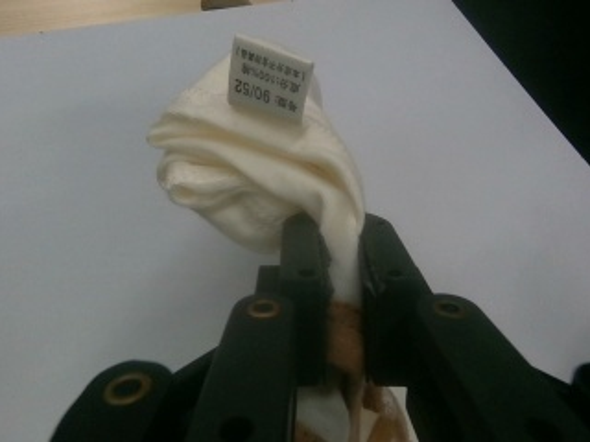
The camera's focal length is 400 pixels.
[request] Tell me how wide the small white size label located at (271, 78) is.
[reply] about 2.0 centimeters
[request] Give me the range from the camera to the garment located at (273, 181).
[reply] about 9.4 centimeters
